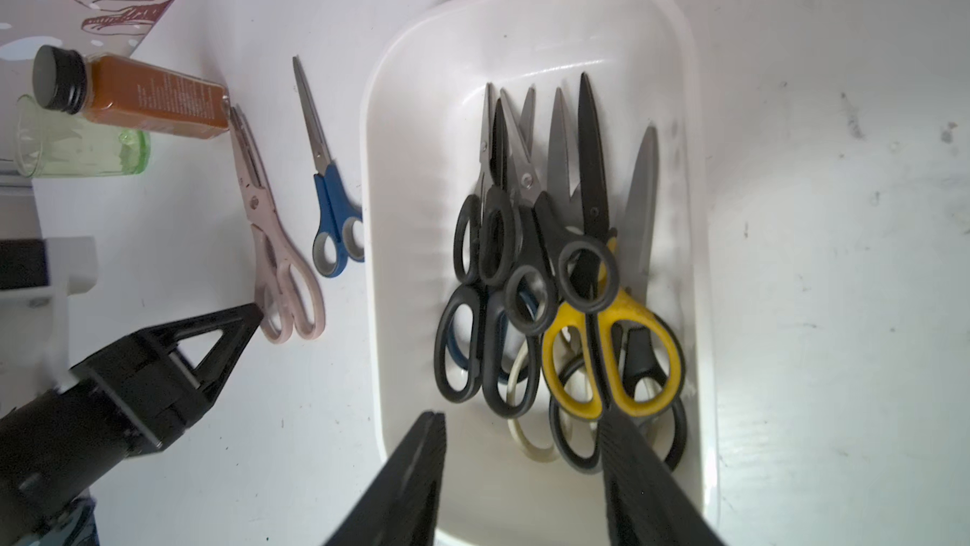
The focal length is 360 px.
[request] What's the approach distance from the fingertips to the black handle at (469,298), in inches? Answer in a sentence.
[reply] Looking down the gripper's axis, the fingertips are behind the black handle at (469,298) by 5 in.
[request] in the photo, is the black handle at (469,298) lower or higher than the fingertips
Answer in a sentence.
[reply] The black handle at (469,298) is higher in the photo.
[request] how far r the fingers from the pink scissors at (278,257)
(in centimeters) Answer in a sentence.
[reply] From the fingertips, the distance to the pink scissors at (278,257) comes to 30 cm.
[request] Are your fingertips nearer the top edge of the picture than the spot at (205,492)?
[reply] Yes.
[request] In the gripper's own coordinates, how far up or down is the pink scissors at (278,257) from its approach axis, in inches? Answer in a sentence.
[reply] In gripper coordinates, the vertical correction needed to align with the pink scissors at (278,257) is 3 in down.
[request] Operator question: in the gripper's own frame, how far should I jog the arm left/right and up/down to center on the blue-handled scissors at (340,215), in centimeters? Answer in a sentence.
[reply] The in-plane displacement from the gripper axis to the blue-handled scissors at (340,215) amounts to 14 cm left and 3 cm down.
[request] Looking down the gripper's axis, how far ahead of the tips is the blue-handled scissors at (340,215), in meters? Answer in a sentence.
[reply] Depth-wise, along the approach, the blue-handled scissors at (340,215) lies in front of the fingers by 0.19 m.
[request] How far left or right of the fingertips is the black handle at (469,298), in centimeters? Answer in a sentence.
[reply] The lateral move that lines the hand up with the black handle at (469,298) is 3 cm left.
